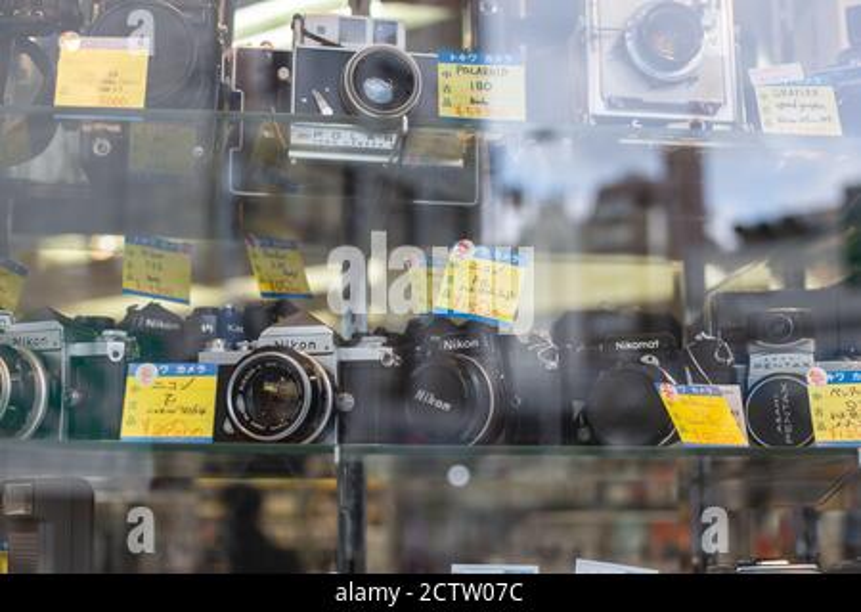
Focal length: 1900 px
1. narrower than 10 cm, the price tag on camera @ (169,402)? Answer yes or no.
Yes
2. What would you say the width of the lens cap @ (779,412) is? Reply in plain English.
The estimated width of the lens cap @ (779,412) is 5 cm.
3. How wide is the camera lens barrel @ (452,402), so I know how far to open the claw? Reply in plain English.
For the camera lens barrel @ (452,402), the width is 6 cm.
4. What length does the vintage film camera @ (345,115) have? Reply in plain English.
The overall length of the vintage film camera @ (345,115) works out to 18 cm.
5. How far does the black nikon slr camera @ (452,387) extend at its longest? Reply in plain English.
At full length, the black nikon slr camera @ (452,387) measures close to 15 cm.
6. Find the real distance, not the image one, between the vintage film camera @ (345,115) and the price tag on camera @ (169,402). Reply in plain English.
The distance separating the vintage film camera @ (345,115) and the price tag on camera @ (169,402) is roughly 23 cm.
